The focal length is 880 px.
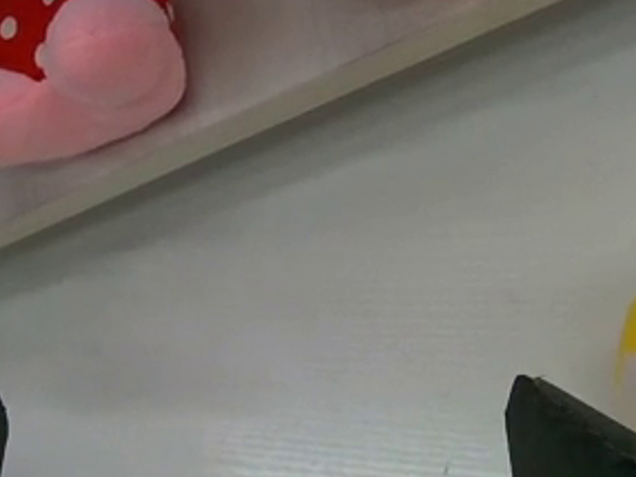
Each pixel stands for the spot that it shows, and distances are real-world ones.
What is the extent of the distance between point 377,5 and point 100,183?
0.132m

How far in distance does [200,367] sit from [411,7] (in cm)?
17.3

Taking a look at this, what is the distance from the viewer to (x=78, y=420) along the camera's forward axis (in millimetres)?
395

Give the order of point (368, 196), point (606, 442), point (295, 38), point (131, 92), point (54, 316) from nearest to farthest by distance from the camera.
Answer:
point (606, 442) → point (131, 92) → point (295, 38) → point (368, 196) → point (54, 316)

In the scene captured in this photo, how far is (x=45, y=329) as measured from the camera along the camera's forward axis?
16.67 inches

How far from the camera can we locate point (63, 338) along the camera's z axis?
417mm

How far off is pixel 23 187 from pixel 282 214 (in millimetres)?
112

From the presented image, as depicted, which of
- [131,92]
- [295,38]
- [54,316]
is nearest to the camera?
[131,92]

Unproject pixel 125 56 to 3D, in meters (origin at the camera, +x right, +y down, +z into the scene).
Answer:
(-0.063, -0.059, 0.287)

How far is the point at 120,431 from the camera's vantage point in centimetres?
38.4

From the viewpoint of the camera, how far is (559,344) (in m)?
0.319

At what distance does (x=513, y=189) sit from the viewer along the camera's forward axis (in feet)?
1.143

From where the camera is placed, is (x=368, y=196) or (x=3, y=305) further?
(x=3, y=305)

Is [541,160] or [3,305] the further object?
[3,305]

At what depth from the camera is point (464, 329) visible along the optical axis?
13.21 inches

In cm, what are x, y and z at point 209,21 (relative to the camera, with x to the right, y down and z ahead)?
(-4.4, -8.6, 35.4)

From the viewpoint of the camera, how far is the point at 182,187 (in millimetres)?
418

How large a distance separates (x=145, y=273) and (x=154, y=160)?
0.078m

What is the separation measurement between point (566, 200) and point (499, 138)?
0.040 m

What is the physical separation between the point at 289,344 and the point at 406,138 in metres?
0.101

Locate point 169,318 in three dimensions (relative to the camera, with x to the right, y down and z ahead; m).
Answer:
(-0.068, 0.036, 0.395)

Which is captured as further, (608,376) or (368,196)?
(368,196)

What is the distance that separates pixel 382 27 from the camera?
0.318 metres
